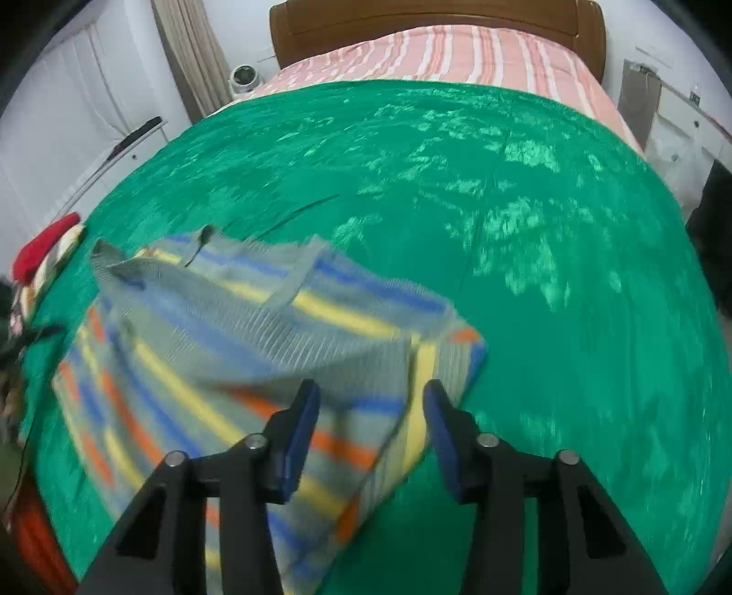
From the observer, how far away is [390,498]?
0.403 ft

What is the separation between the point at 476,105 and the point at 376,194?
1.237 ft

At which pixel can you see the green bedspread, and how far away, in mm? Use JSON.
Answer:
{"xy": [525, 228], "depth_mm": 205}

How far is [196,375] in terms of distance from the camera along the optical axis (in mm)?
177

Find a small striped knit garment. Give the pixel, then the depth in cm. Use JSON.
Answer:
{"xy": [256, 347], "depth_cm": 18.1}

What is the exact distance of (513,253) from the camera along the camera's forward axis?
193 millimetres

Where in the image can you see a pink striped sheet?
(457, 50)

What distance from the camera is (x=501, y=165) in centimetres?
26.6

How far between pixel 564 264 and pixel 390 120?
37.1cm

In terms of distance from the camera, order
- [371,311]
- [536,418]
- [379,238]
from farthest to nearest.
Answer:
1. [379,238]
2. [371,311]
3. [536,418]

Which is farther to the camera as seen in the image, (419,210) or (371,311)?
(419,210)

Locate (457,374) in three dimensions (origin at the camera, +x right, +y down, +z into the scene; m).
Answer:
(0.048, 0.033, 0.148)

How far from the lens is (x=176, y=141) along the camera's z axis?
2.259ft

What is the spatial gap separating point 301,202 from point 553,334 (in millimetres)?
261

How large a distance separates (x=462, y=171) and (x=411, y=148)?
8.8cm

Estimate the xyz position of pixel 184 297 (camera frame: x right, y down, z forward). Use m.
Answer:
(-0.176, -0.016, 0.225)

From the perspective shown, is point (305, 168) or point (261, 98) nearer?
point (305, 168)

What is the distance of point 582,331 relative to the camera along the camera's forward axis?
0.15 meters

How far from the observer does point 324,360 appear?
0.17m

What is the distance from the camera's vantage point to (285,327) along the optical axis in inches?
7.29
